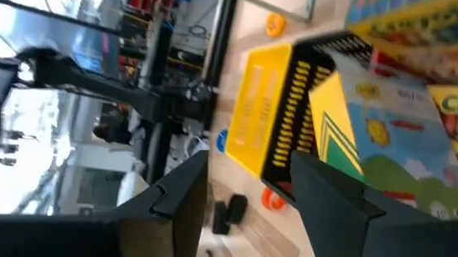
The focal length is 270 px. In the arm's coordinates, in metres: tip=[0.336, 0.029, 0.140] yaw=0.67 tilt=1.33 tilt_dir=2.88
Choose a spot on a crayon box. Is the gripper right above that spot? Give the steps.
Crayon box: at (379, 159)
Spot straight below the gripper: (399, 184)
Error right in the picture ≈ -0.001 m
Error up in the picture ≈ 0.012 m
Picture right, in the arm's axes = (cos(yaw), sin(yaw)) = (cos(0.67), sin(0.67)) = (0.784, 0.621)
Picture up, in the arm's axes = (-sin(yaw), cos(yaw)) = (-0.621, 0.784)
Move = error right × picture right + error up × picture up = -0.001 × (0.784, 0.621) + 0.012 × (-0.621, 0.784) = (-0.008, 0.009) m
Target = tip + move = (0.336, 0.029) + (-0.008, 0.009) = (0.328, 0.038) m
Length of the move = √((-0.008)² + 0.009²) = 0.012 m
Lined up (within 0.02 m)? 0.012 < 0.02, so yes
